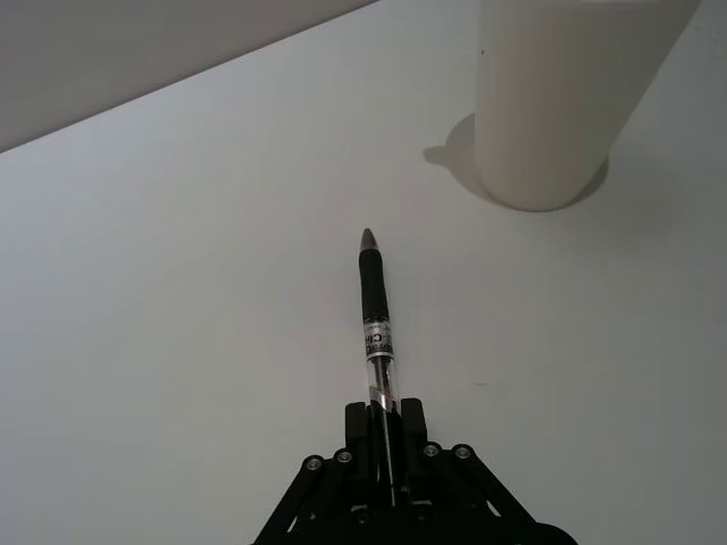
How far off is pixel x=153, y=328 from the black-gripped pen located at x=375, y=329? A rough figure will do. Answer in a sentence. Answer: It's about 11cm.
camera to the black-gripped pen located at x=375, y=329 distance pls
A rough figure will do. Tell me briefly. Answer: About 20cm.
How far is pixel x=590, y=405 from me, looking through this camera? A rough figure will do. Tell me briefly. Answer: 19cm from the camera.
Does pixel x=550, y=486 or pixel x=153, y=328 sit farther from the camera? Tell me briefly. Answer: Pixel x=153, y=328, I'd say.
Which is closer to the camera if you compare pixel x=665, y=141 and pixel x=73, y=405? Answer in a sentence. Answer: Pixel x=73, y=405 is nearer the lens.
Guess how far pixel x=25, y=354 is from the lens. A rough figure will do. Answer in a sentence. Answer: Its depth is about 20cm.
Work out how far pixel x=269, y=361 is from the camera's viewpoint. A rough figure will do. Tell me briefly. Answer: Roughly 20cm.
